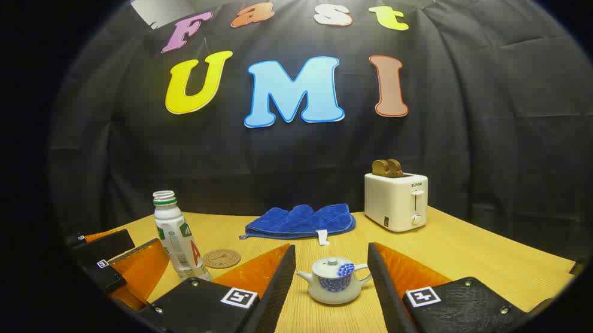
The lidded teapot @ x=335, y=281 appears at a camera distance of 21 centimetres.
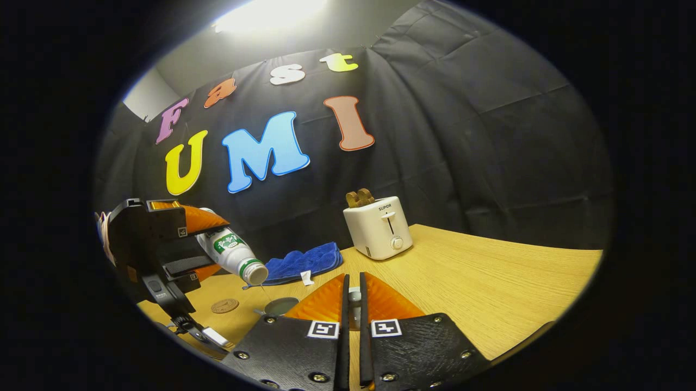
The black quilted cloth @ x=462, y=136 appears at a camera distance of 51 centimetres.
